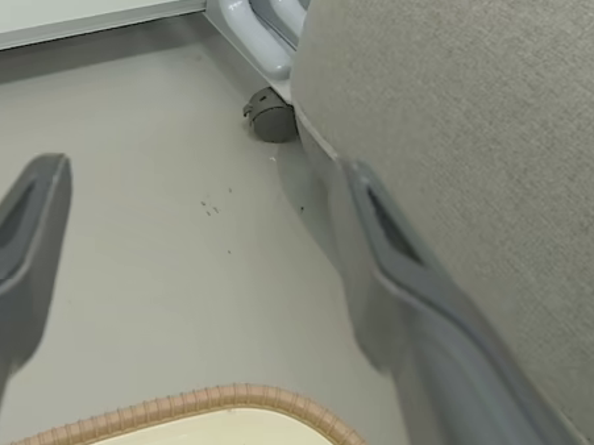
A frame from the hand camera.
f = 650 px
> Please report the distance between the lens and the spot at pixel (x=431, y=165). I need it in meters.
Close to 0.435 meters.
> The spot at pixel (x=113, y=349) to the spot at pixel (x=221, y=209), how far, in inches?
About 6.9 inches, straight-line.
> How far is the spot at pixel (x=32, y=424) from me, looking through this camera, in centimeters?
The depth is 45.2 centimeters.
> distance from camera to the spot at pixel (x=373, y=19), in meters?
0.447 meters from the camera.
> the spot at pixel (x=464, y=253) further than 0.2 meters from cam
yes
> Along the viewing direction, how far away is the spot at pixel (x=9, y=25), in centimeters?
That's 60.7 centimeters.
